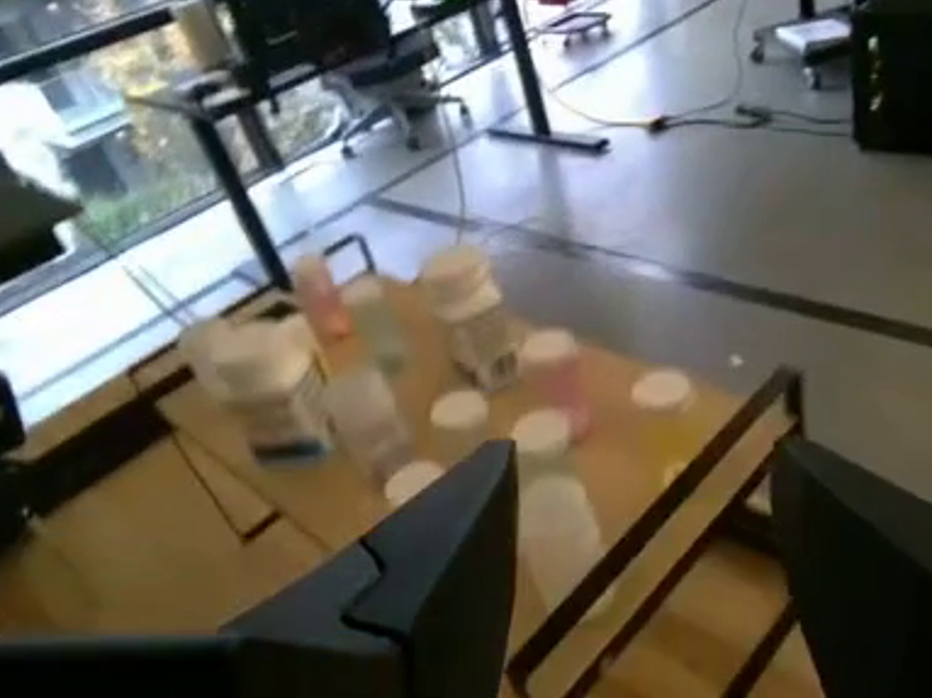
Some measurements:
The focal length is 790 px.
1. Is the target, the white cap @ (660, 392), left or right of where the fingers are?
right
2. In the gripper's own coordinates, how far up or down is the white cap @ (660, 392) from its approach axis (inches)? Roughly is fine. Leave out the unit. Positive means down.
4
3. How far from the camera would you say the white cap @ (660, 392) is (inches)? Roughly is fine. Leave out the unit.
14
